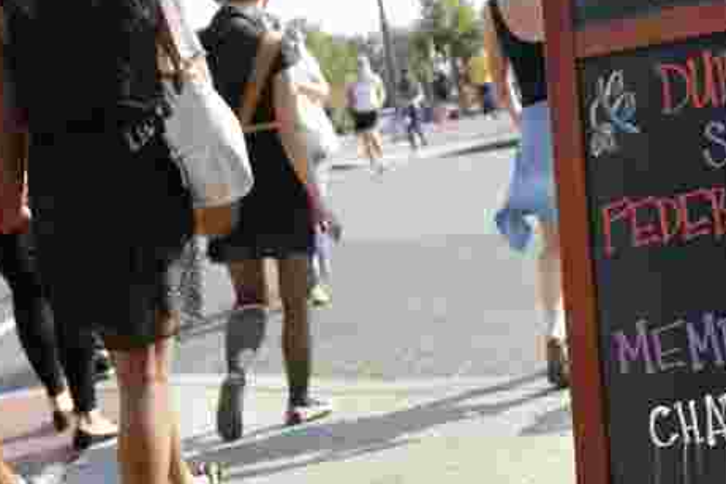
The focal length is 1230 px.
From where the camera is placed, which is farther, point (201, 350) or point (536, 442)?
point (201, 350)

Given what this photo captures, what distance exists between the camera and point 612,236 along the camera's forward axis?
208 cm

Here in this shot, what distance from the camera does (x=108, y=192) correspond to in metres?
3.24

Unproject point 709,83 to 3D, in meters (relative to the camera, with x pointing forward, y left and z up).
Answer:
(2.02, -0.58, 0.27)

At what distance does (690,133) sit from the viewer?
2.04 m

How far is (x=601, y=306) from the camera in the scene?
209 cm

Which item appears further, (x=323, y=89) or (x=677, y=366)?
(x=323, y=89)

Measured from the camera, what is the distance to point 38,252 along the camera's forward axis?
10.9 feet

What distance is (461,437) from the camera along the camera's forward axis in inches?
178

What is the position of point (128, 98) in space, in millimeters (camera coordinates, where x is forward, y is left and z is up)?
(3228, 586, 360)

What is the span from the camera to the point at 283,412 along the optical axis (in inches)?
211

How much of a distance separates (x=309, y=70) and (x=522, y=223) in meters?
1.68

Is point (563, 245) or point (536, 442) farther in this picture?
point (536, 442)

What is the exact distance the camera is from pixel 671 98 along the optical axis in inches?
80.8

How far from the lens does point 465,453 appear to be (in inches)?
168

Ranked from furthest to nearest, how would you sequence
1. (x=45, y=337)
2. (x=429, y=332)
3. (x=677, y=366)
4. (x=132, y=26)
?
(x=429, y=332)
(x=45, y=337)
(x=132, y=26)
(x=677, y=366)

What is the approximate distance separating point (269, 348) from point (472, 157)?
1290 cm

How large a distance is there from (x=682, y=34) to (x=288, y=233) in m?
2.81

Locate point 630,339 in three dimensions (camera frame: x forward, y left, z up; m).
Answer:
(2.06, -0.46, -0.17)

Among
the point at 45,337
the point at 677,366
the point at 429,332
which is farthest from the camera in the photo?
the point at 429,332

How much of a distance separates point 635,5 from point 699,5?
0.11 m

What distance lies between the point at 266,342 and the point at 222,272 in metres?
3.97

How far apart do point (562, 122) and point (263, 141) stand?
2.68 m
